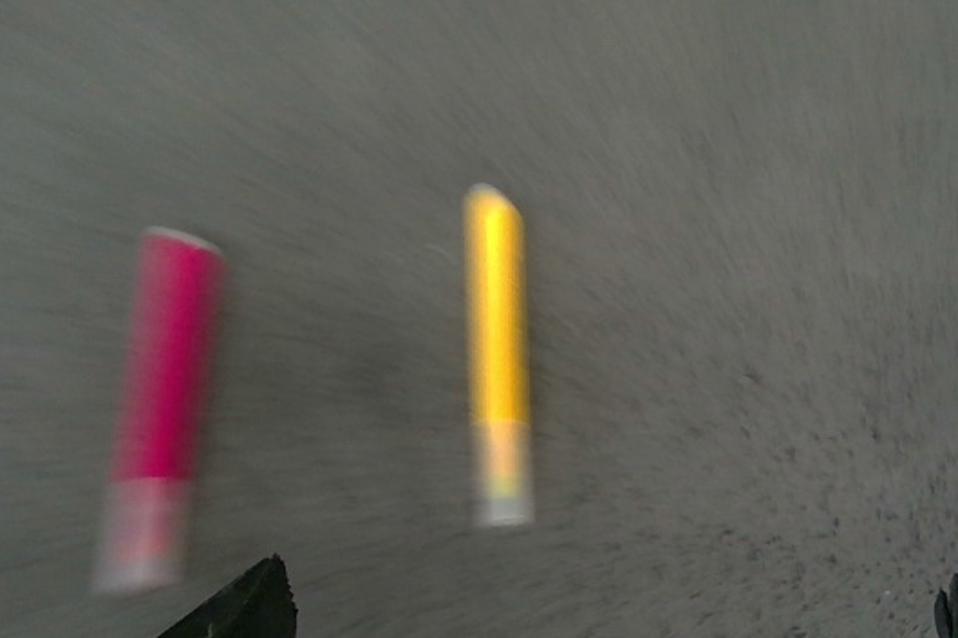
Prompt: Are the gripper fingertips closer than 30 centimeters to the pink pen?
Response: Yes

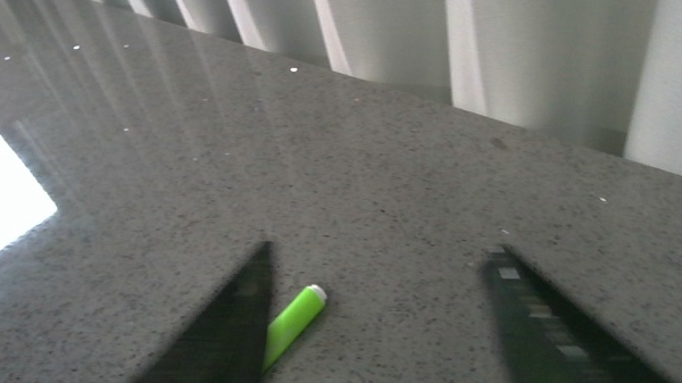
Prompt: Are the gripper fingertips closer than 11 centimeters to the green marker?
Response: No

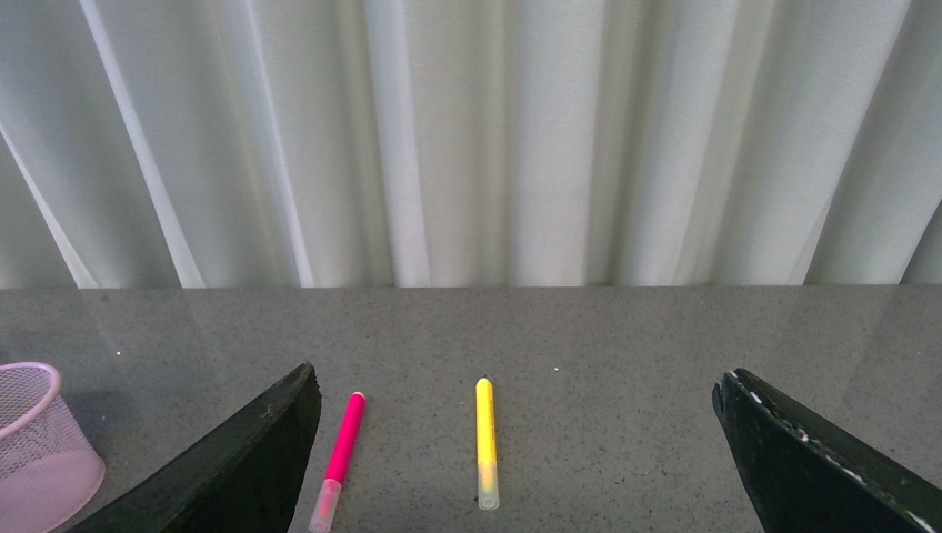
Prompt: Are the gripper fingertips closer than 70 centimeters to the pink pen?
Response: Yes

